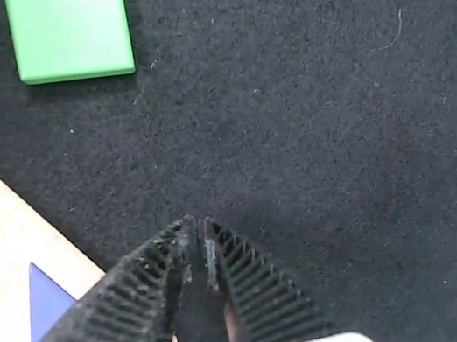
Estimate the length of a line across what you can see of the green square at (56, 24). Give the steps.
Real size ≈ 3.6 cm
Opposite edges: (10, 29), (126, 17)
Size in the image = √((126 - 10)² + (29 - 17)²) = 117 px
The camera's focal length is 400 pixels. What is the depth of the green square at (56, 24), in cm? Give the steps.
Distance from the camera = focal length · real size / size in the image = 400 · 3.6 / 117 = 12.3 cm
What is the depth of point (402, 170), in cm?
16.9
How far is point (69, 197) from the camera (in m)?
0.140
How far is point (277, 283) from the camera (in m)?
0.099
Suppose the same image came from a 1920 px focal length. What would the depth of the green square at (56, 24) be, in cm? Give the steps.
Distance from the camera = focal length · real size / size in the image = 1920 · 3.6 / 117 = 59.1 cm
